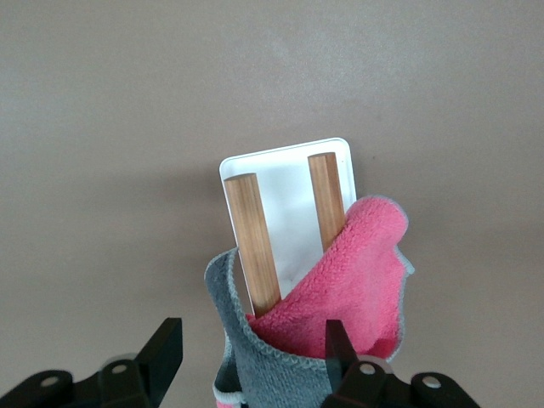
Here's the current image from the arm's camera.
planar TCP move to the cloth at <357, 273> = 2.1 in to the right, 1.1 in up
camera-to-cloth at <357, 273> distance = 6.6 in
